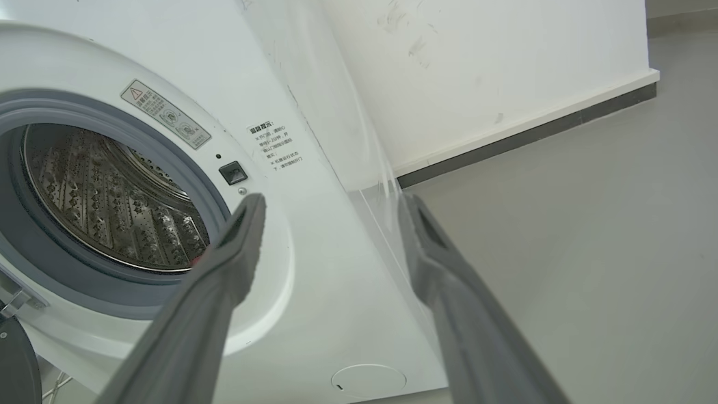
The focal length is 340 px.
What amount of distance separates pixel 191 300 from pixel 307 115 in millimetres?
240

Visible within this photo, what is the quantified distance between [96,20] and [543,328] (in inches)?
27.55

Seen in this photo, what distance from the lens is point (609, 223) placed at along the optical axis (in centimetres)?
67.1

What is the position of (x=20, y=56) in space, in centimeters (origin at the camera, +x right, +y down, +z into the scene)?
(-29.8, -12.8, 25.2)

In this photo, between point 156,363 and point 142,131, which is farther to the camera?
point 142,131

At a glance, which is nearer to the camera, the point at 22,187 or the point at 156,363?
the point at 156,363

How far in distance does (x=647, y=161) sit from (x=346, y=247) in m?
0.74

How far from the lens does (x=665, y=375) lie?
0.47m

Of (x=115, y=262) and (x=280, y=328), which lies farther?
(x=115, y=262)

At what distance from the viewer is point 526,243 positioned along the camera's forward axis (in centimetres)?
71.7

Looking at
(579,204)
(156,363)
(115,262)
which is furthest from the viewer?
(579,204)

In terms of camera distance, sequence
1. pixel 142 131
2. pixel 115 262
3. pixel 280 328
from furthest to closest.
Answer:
pixel 115 262 > pixel 280 328 > pixel 142 131

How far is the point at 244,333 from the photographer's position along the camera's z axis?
1.587ft

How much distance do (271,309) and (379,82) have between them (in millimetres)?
627

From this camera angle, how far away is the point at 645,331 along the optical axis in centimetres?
51.6

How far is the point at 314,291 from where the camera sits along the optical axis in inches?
16.01

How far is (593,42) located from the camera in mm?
794

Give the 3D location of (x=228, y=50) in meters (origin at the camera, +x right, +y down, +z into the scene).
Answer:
(-0.100, -0.117, 0.243)

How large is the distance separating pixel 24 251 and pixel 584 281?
86.6 cm

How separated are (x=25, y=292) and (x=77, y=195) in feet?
0.63

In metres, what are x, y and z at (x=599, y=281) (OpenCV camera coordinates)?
(0.404, 0.133, 0.600)

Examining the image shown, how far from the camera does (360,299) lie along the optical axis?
41.6cm

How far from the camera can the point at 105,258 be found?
1.698ft
